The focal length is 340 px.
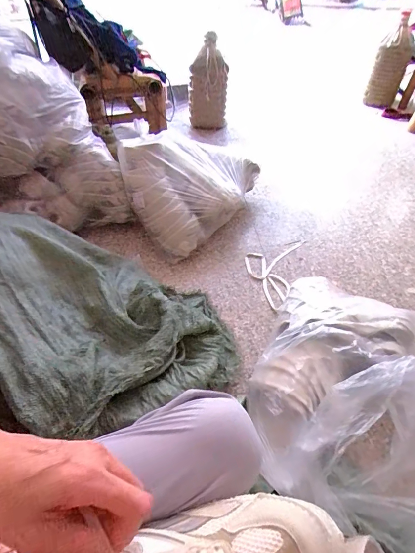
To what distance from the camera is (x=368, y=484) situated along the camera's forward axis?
2.065 ft

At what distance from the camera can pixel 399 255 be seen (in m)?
1.128

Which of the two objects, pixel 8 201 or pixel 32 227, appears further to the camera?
pixel 8 201

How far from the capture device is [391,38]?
5.679 ft

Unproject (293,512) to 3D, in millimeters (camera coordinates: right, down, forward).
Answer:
(72, 198, 285)

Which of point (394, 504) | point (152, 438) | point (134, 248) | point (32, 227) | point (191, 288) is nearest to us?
point (152, 438)

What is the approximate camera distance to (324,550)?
26.8 centimetres

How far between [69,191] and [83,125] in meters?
0.211

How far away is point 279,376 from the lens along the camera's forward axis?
2.331 feet

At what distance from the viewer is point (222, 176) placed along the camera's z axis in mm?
1161

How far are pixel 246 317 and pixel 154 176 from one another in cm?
52.3

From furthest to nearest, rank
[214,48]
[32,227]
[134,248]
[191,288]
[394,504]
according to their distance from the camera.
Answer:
1. [214,48]
2. [134,248]
3. [191,288]
4. [32,227]
5. [394,504]

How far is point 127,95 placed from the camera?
1.409 meters

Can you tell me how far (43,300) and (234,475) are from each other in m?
0.661

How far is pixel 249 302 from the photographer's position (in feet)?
3.315

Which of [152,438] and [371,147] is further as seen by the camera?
[371,147]

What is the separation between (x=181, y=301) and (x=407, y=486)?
2.146 ft

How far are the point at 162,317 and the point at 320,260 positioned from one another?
0.583 metres

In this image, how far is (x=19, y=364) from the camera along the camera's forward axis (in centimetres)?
66.9

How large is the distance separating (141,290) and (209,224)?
0.352 m

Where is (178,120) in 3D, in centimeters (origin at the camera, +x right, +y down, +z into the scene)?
(-14.7, -79.5, 173.0)

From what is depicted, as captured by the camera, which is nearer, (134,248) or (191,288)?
(191,288)

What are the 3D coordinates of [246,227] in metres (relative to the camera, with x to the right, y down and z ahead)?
(0.143, -0.179, 1.239)
